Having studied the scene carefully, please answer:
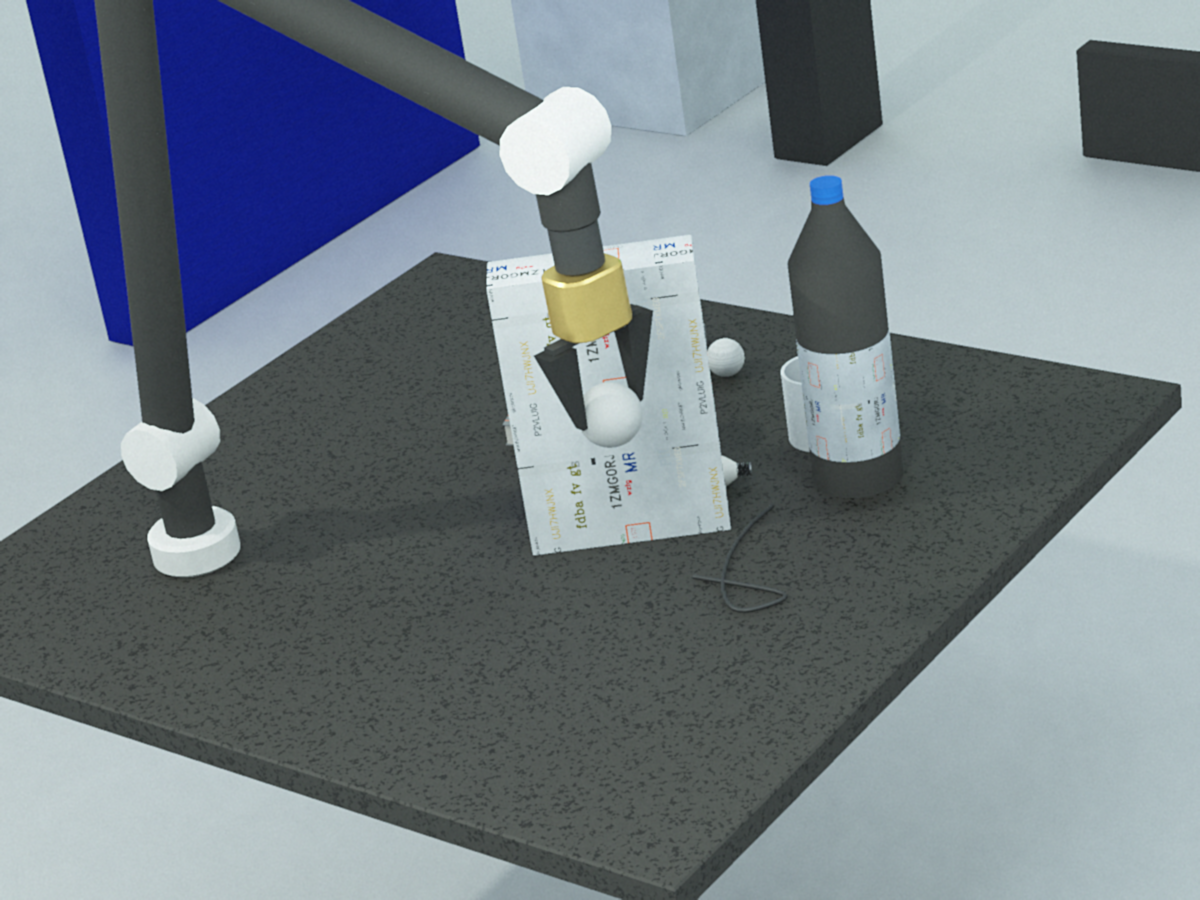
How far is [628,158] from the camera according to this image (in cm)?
523.7

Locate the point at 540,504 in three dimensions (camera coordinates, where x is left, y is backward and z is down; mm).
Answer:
(56, -2723, 52)

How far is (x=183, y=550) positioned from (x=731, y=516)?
0.531 meters

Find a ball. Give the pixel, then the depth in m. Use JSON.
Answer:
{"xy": [725, 357], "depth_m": 2.998}

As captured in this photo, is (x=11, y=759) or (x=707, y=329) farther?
(x=11, y=759)

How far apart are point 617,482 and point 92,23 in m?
2.112

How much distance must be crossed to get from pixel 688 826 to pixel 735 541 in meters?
0.443

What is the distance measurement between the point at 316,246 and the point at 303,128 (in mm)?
215

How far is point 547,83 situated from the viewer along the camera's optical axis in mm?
5425

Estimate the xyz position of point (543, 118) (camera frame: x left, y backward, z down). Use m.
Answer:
(0.046, -2.338, -0.269)

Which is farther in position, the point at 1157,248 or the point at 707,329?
the point at 1157,248

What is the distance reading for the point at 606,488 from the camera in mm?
2716

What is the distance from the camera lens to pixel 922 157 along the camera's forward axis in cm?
505.4

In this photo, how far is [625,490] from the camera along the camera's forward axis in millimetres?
2718

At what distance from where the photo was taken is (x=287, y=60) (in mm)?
4912

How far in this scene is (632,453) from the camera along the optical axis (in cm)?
269.9

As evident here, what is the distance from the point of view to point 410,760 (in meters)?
2.471

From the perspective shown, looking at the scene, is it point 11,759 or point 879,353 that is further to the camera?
point 11,759
